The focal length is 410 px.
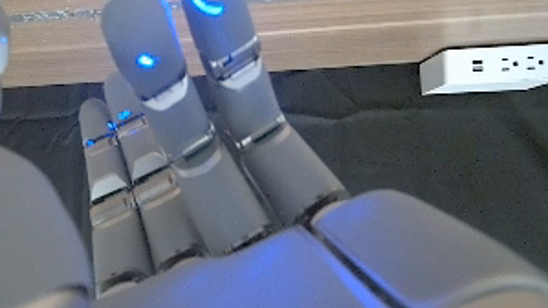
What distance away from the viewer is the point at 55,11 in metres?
0.36

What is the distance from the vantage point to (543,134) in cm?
67.4

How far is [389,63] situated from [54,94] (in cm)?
51.6

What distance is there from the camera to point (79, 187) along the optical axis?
1.971 feet

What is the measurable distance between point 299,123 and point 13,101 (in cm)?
46.2

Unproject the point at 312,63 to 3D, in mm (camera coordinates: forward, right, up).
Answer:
(617, 47, 118)

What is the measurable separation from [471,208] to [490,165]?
0.198 ft

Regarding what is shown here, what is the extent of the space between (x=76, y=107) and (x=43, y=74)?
0.259ft

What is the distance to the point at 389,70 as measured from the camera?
2.184 ft

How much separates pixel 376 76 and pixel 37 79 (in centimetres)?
50.9

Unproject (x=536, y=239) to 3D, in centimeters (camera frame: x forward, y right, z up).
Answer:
(66.4, 34.4, -10.9)

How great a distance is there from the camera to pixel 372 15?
463 millimetres

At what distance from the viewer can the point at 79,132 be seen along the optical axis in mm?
603

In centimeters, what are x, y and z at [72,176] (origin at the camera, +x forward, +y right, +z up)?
(60.0, -32.1, -3.3)

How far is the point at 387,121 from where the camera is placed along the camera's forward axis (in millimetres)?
660

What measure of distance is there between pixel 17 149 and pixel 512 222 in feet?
2.44

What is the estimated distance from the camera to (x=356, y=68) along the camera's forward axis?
66.0 cm

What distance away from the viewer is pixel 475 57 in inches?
23.77
